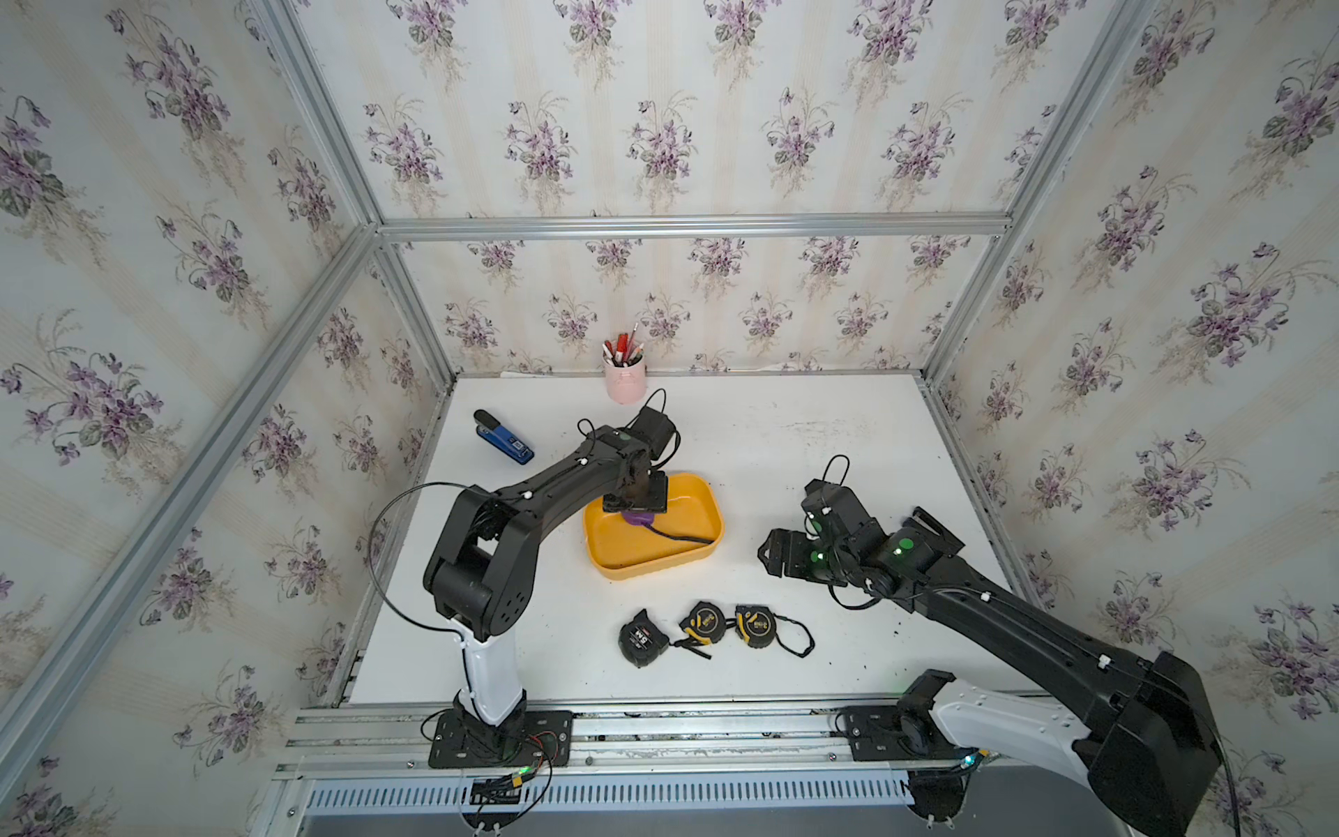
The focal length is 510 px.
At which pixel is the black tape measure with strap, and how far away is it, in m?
(641, 642), 0.800 m
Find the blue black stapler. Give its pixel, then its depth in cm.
(489, 428), 106.8 cm
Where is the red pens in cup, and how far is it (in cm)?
(624, 353), 114.0 cm
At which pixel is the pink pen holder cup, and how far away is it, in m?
(626, 383), 1.121 m
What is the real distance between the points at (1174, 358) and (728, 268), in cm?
72.2
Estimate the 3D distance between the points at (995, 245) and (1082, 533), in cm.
55.4
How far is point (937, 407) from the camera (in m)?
1.234
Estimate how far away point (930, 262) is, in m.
1.061
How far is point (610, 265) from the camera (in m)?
1.057
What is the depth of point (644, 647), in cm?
79.5
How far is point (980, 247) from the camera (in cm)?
102.5
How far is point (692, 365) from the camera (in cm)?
126.0
